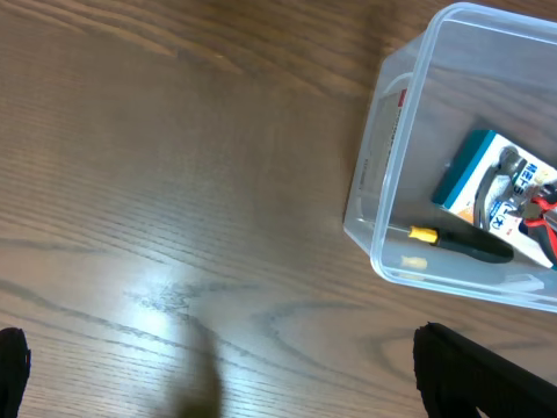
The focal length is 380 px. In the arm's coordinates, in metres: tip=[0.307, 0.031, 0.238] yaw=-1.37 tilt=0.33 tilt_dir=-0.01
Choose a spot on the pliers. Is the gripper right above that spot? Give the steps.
Pliers: pixel (549, 231)
Going straight down, the gripper lands at: (212, 208)
Offset right in the picture ≈ 0.285 m
Offset up in the picture ≈ -0.013 m
Picture right, in the arm's axes = (cos(yaw), sin(yaw)) = (cos(-1.37), sin(-1.37)) = (0.199, -0.980)
Picture up, in the arm's axes = (-sin(yaw), cos(yaw)) = (0.980, 0.199)
Move = offset right · picture right + offset up · picture up = 0.285 · (0.199, -0.980) + (-0.013) · (0.980, 0.199) = (0.044, -0.282) m
New position = tip + move = (0.307, 0.031) + (0.044, -0.282) = (0.351, -0.251) m
Length of the move = √(0.044² + (-0.282)²) = 0.285 m
Lined up (within 0.02 m)? 0.285 ≥ 0.02, so no
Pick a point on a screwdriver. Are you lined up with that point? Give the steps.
Screwdriver: pixel (479, 244)
Going straight down, the gripper lands at: (212, 208)
Offset right in the picture ≈ 0.253 m
Offset up in the picture ≈ -0.032 m
Picture right, in the arm's axes = (cos(yaw), sin(yaw)) = (cos(-1.37), sin(-1.37)) = (0.199, -0.980)
Picture up, in the arm's axes = (-sin(yaw), cos(yaw)) = (0.980, 0.199)
Move = offset right · picture right + offset up · picture up = 0.253 · (0.199, -0.980) + (-0.032) · (0.980, 0.199) = (0.019, -0.254) m
New position = tip + move = (0.307, 0.031) + (0.019, -0.254) = (0.326, -0.223) m
Length of the move = √(0.019² + (-0.254)²) = 0.255 m
Lined up (within 0.02 m)? 0.255 ≥ 0.02, so no
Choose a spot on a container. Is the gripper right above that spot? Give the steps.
Container: pixel (498, 71)
Going straight down, the gripper lands at: (212, 208)
Offset right in the picture ≈ 0.250 m
Offset up in the picture ≈ 0.124 m
Picture right, in the arm's axes = (cos(yaw), sin(yaw)) = (cos(-1.37), sin(-1.37)) = (0.199, -0.980)
Picture up, in the arm's axes = (-sin(yaw), cos(yaw)) = (0.980, 0.199)
Move = offset right · picture right + offset up · picture up = 0.250 · (0.199, -0.980) + 0.124 · (0.980, 0.199) = (0.171, -0.220) m
New position = tip + move = (0.307, 0.031) + (0.171, -0.220) = (0.478, -0.189) m
Length of the move = √(0.171² + (-0.220)²) = 0.279 m
Lined up (within 0.02 m)? 0.279 ≥ 0.02, so no
